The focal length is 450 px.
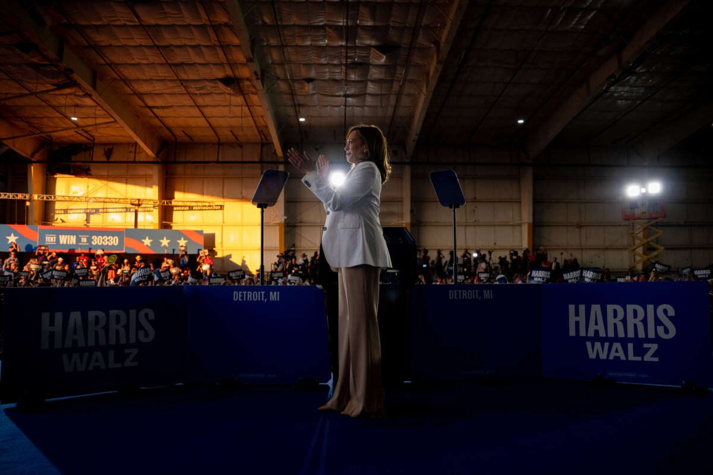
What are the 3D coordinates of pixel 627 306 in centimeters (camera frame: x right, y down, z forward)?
(225, 57, 376)

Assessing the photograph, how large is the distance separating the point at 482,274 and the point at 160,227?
48.1 ft

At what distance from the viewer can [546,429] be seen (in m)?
2.51

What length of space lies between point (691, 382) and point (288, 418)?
3037 mm

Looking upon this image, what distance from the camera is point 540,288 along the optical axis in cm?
412

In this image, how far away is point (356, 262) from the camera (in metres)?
2.69

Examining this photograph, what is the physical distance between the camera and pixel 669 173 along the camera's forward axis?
20.9 meters

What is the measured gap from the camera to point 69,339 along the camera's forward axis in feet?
11.2

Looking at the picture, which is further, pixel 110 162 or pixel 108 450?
pixel 110 162

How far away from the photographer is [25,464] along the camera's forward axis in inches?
79.4

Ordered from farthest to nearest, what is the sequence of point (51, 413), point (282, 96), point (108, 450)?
point (282, 96), point (51, 413), point (108, 450)

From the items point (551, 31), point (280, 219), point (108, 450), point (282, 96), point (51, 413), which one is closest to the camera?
point (108, 450)

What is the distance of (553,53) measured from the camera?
13820 mm

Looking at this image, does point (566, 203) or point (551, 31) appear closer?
point (551, 31)

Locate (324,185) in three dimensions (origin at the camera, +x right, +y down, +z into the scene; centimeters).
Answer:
(-19, -31, 272)

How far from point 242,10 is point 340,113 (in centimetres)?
728

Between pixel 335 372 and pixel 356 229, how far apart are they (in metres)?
1.30

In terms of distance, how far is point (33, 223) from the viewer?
19.2 metres

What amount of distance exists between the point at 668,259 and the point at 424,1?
666 inches

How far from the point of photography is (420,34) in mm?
12703

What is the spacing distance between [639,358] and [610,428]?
1.50m

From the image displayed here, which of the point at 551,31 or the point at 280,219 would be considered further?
the point at 280,219

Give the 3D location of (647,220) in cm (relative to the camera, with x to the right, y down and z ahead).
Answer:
(1251, -73, 1945)
